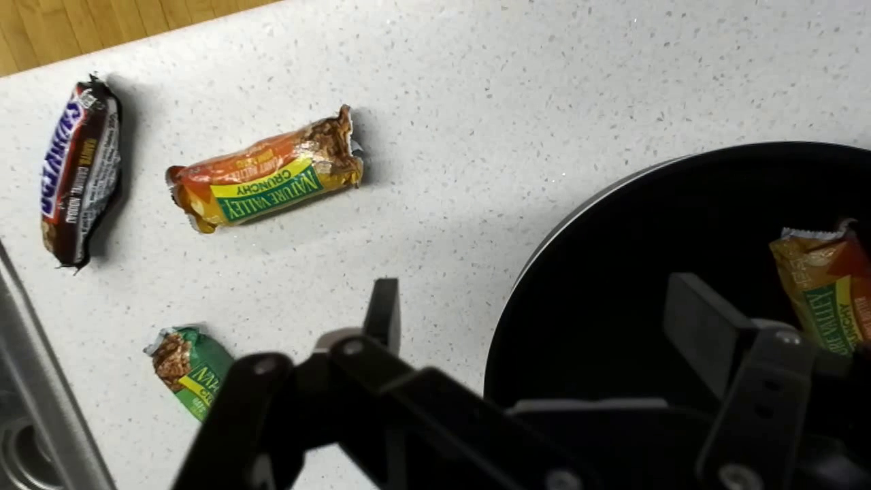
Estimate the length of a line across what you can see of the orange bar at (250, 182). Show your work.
True size ≈ 12.0 cm
Edges: (179, 208), (358, 143)
Apparent size = √((358 - 179)² + (208 - 143)²) = 190 px
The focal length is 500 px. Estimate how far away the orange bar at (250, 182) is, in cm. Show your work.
Depth = focal length · true size / apparent size = 500 · 12.0 / 190 = 31.6 cm
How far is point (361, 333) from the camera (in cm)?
11.9
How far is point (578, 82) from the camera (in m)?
0.286
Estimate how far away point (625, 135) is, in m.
0.292
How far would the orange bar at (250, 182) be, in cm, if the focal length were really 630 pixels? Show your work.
Depth = focal length · true size / apparent size = 630 · 12.0 / 190 = 39.8 cm
